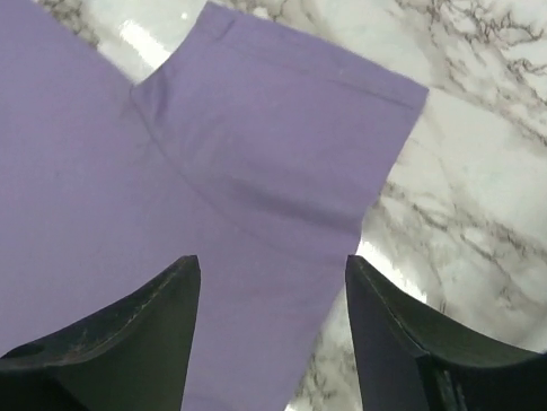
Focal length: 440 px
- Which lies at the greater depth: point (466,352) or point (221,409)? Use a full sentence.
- Of point (466,352) and point (221,409), the camera is farther from point (221,409).
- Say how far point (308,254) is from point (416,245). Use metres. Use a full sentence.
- The segment joining point (308,254) and point (416,245) has a length of 0.082 meters.
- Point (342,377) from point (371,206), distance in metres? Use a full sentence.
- Point (342,377) and point (371,206) are 0.131 meters apart.
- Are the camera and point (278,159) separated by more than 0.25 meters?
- yes
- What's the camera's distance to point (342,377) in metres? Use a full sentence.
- Point (342,377) sits 0.331 meters from the camera.
